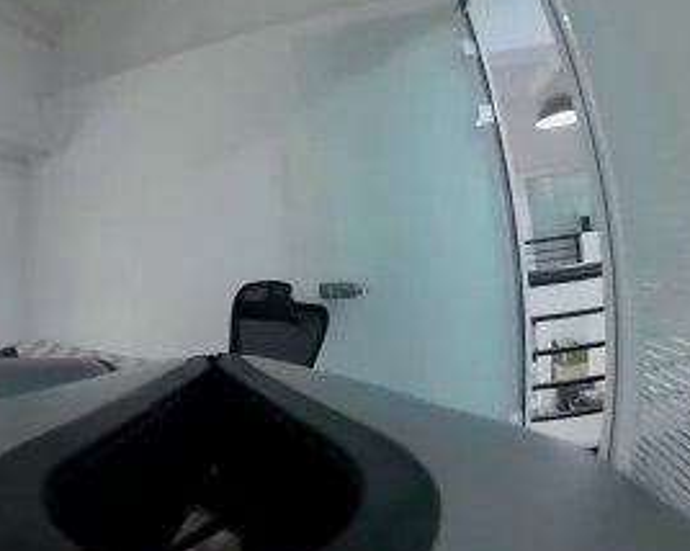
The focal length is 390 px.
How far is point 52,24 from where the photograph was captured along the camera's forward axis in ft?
6.778

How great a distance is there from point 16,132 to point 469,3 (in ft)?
9.587

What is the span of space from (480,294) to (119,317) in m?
1.997

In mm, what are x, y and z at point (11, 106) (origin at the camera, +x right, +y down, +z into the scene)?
(-2330, -1105, 1897)

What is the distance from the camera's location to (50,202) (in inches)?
86.98

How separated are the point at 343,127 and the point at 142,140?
4.123 feet

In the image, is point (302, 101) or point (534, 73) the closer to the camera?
point (302, 101)

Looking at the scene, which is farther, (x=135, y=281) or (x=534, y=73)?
(x=534, y=73)

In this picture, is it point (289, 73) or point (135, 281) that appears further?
point (135, 281)

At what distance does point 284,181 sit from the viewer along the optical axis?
6.394ft

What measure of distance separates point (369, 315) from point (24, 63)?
9.830ft

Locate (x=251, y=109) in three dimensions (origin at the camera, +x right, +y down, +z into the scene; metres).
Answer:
(-0.484, -0.896, 1.940)

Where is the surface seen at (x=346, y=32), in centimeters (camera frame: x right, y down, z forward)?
(7.0, -126.8, 183.6)

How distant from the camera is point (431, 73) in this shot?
5.905 feet

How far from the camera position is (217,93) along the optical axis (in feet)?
6.442

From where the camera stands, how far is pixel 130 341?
215.5cm

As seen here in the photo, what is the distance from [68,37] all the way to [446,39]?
281.2 cm

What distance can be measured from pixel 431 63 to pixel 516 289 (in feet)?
3.752

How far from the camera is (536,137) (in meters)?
3.086

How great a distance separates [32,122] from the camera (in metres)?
2.085

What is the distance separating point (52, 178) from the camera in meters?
2.200
